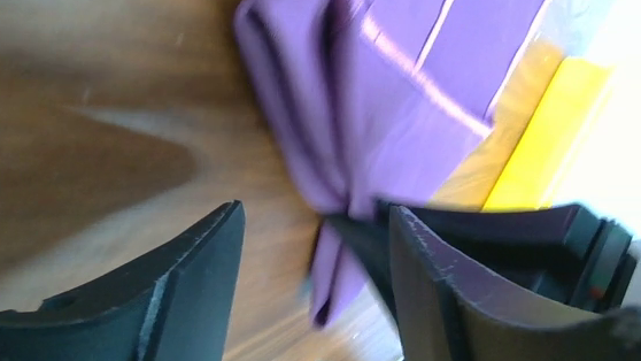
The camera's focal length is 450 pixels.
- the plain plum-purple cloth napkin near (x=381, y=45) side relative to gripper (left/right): right
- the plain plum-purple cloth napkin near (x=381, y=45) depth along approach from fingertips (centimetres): 9.1
